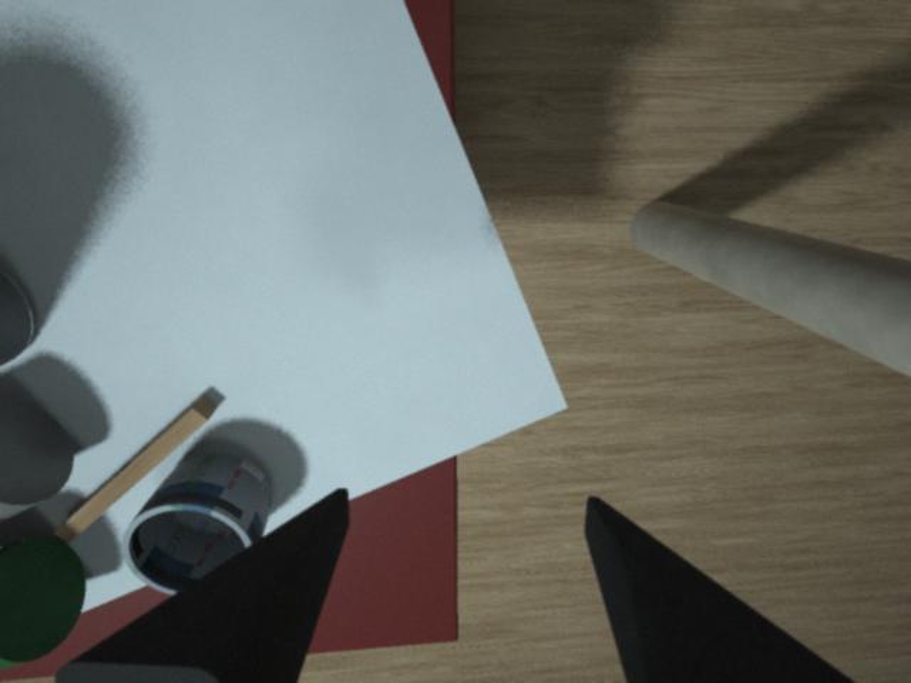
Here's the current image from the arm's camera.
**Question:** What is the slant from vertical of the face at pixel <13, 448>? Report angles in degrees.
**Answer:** 0 deg.

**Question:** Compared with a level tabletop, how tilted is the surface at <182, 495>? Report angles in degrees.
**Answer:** 89 deg.

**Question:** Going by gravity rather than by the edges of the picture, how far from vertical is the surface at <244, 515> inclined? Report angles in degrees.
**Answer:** 1 deg.

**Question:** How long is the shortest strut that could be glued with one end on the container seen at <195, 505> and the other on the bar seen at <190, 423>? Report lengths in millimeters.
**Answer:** 7 mm.

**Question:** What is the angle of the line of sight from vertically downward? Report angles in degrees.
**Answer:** 23 deg.

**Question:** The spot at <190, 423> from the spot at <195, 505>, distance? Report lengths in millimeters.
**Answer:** 38 mm.

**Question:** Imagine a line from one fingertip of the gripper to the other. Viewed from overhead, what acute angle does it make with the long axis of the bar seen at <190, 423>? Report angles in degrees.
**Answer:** 40 deg.

